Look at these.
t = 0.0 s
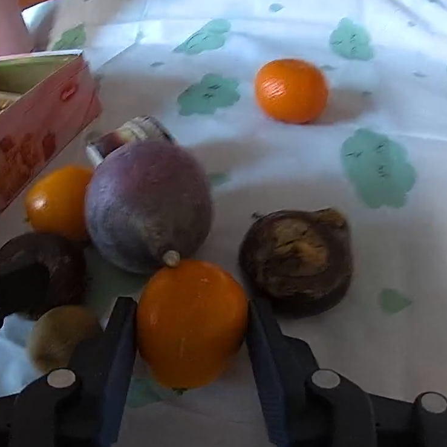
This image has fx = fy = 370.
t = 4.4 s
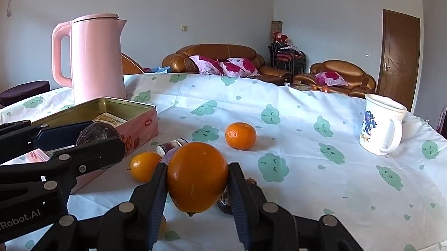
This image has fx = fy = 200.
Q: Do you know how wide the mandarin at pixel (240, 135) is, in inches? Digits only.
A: 1.9
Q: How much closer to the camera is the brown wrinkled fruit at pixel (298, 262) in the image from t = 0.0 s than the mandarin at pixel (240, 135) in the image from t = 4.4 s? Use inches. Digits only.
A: 6.8
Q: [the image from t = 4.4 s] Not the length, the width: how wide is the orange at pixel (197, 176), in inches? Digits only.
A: 1.3
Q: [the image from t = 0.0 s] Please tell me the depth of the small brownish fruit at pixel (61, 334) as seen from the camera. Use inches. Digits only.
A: 4.5
